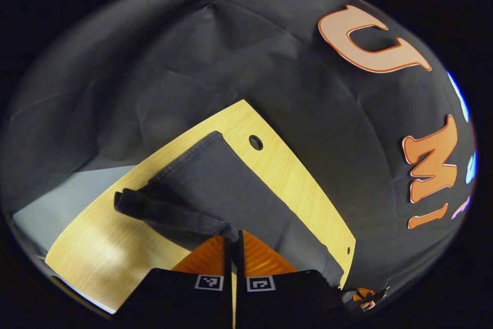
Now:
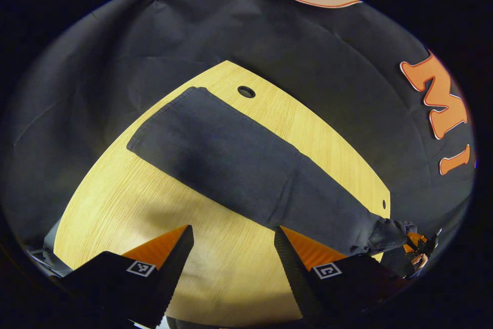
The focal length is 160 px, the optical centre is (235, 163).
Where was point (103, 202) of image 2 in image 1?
[111, 236]
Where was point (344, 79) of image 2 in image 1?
[345, 149]
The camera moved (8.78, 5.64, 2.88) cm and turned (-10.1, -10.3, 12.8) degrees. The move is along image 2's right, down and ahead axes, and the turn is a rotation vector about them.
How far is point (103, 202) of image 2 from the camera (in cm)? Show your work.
Same point in image 1: (111, 236)
Lens distortion: too large to triangulate
Depth ≈ 18.6 cm
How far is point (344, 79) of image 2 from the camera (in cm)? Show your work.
Same point in image 1: (345, 149)
Lens distortion: too large to triangulate
Depth ≈ 29.0 cm
